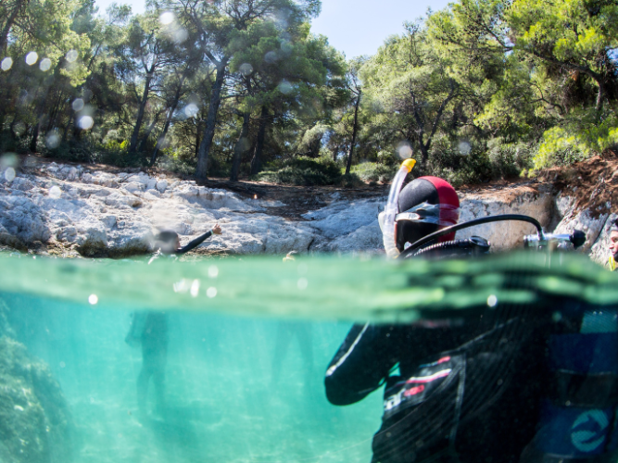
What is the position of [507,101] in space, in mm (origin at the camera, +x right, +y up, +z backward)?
(5783, 3834, -14137)

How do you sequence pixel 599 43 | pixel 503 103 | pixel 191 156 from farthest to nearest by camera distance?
pixel 191 156 → pixel 503 103 → pixel 599 43

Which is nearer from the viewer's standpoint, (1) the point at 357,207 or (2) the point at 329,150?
(1) the point at 357,207

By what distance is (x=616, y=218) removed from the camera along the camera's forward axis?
4472 mm

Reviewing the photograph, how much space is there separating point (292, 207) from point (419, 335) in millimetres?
13206

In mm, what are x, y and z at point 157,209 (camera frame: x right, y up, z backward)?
(-4247, 605, -12453)

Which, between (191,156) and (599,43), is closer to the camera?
(599,43)

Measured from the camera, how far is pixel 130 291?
2138 mm

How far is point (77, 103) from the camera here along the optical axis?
21037 mm

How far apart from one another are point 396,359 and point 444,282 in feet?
1.18

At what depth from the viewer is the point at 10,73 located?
1576cm

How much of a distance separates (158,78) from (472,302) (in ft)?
75.0

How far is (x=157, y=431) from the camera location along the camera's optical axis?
2.11 meters

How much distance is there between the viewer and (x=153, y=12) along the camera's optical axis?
1855cm

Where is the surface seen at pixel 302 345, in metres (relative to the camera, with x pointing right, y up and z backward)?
(-0.04, -0.54, -2.15)

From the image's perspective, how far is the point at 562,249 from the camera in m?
1.96

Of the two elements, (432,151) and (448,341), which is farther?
(432,151)

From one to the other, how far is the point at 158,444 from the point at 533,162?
1428 centimetres

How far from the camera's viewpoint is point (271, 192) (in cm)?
1641

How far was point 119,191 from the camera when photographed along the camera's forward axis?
42.6 feet

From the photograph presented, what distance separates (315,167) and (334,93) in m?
3.48

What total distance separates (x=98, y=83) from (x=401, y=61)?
1396cm

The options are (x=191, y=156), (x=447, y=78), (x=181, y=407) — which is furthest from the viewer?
(x=191, y=156)
